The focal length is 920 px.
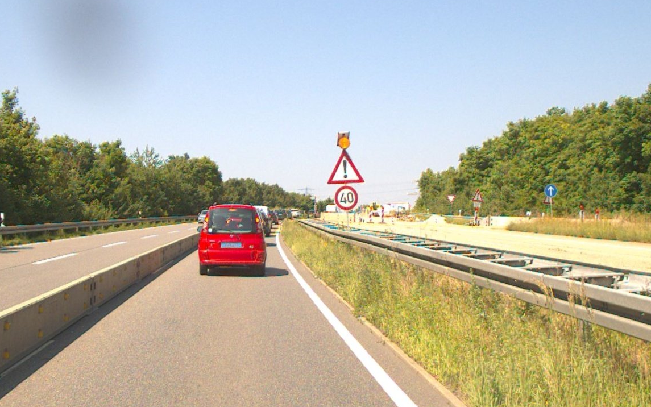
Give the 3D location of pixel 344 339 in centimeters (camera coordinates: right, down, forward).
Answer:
(22, 159, 1125)

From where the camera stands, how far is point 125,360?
9.30m

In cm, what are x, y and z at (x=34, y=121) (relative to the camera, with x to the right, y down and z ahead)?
(-1769, -473, 5474)

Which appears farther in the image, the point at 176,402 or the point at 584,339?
the point at 584,339

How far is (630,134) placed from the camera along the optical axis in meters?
70.0

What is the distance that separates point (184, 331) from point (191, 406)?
184 inches

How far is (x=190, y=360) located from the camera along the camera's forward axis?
9.46m

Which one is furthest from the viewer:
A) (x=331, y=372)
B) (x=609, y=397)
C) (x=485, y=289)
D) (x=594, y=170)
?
(x=594, y=170)

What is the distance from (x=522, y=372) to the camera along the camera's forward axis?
7.08 m

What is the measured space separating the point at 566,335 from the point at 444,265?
14.7 ft

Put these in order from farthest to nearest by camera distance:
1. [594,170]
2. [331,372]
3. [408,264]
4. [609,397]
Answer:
[594,170] → [408,264] → [331,372] → [609,397]

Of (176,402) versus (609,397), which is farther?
(176,402)

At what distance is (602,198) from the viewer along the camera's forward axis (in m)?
72.4

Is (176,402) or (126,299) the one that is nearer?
(176,402)

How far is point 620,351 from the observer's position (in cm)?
745

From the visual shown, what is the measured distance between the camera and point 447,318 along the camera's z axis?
34.3 feet

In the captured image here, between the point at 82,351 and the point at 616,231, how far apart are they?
104 ft

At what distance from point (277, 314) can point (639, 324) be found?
7879 mm

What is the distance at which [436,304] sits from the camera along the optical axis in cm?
1177

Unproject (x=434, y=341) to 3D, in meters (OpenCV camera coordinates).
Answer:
(1.09, 1.32, 9.33)

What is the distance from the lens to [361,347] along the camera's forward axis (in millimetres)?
10712

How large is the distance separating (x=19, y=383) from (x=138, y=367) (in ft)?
4.13

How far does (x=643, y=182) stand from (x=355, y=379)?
210ft
